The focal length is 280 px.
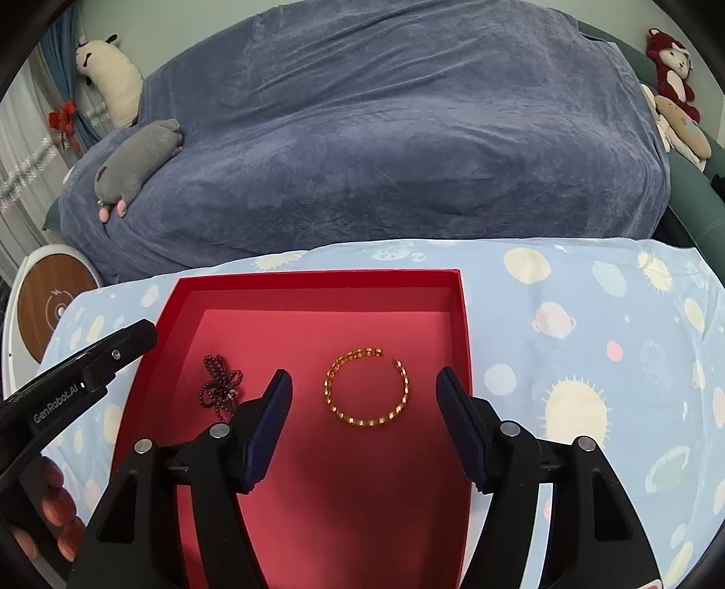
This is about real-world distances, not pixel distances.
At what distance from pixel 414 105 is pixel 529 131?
1.050 feet

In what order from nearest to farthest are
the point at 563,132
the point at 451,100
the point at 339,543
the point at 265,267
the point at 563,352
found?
the point at 339,543 → the point at 563,352 → the point at 265,267 → the point at 563,132 → the point at 451,100

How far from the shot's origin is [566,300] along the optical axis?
0.658 ft

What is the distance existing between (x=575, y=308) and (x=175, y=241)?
93.3 cm

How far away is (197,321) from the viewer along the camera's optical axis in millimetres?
243

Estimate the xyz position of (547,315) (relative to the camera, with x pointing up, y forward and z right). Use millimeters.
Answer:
(-8, 197, 151)

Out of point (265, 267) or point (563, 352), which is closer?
point (563, 352)

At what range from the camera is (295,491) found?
5.98 inches

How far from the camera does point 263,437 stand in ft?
0.250

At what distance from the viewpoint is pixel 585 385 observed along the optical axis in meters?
0.157

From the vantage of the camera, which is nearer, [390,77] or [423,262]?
[423,262]

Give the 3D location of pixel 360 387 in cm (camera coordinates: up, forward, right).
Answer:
(-5.7, 19.0, -0.2)

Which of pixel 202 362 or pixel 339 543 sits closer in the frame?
pixel 339 543

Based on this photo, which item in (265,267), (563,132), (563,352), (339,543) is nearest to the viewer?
(339,543)

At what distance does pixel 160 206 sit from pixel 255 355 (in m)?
0.762

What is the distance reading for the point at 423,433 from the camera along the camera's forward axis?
164 mm

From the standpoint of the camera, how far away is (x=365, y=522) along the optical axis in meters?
0.136

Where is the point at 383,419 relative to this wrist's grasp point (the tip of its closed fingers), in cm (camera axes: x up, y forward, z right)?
(-3.7, 4.3, 1.1)

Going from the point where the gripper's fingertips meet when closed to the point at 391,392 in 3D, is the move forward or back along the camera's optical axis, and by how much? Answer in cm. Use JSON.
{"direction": "forward", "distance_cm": 5.5}

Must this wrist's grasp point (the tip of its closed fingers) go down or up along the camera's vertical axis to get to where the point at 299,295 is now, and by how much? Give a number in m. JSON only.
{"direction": "up", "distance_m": 0.045}

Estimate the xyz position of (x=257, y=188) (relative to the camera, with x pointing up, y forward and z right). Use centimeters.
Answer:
(28.6, 61.3, -26.1)

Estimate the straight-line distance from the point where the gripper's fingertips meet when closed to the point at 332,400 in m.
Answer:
0.069

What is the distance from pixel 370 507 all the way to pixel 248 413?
115 millimetres

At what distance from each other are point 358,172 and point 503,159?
0.343 m

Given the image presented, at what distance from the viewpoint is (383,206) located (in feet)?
2.093

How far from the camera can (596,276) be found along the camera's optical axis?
8.17 inches

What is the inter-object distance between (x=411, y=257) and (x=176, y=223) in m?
0.747
